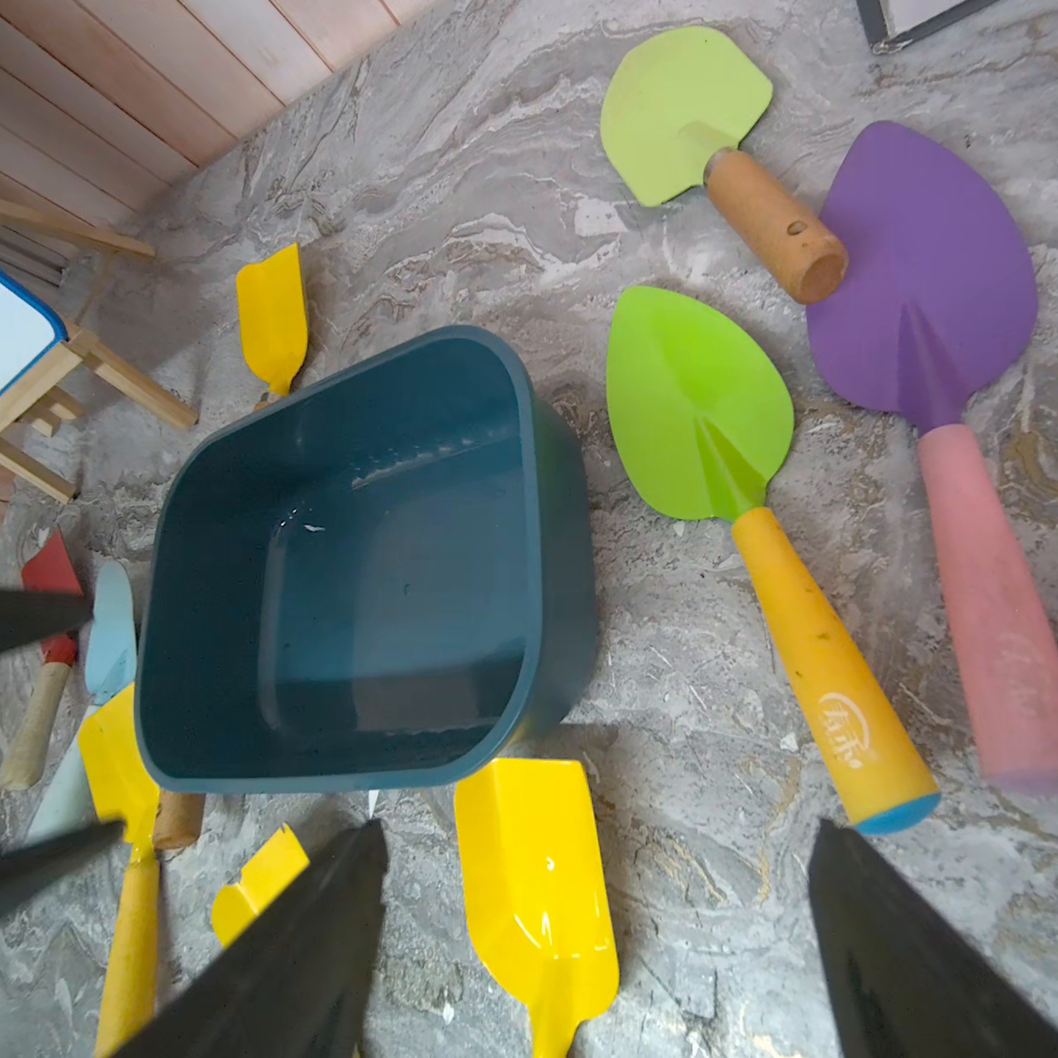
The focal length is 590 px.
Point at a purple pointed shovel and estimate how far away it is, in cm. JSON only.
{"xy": [927, 321], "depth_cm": 21.4}
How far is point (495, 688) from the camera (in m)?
0.27
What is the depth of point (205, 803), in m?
0.36
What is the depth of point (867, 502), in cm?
21.9
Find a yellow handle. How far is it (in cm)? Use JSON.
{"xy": [879, 773], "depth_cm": 16.6}
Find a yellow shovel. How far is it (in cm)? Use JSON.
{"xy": [539, 920], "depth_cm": 23.8}
